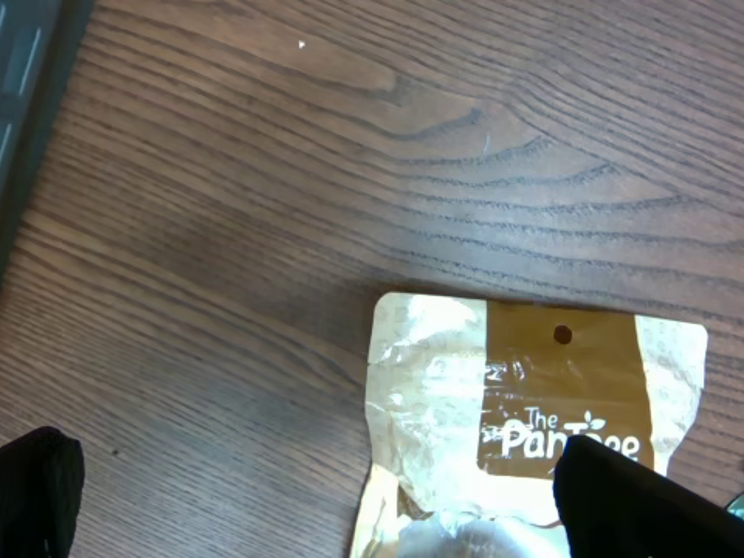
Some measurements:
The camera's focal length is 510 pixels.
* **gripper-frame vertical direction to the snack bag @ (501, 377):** down
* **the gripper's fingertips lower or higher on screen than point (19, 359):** lower
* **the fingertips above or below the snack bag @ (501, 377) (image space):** below
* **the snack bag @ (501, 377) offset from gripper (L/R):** right: 72 millimeters
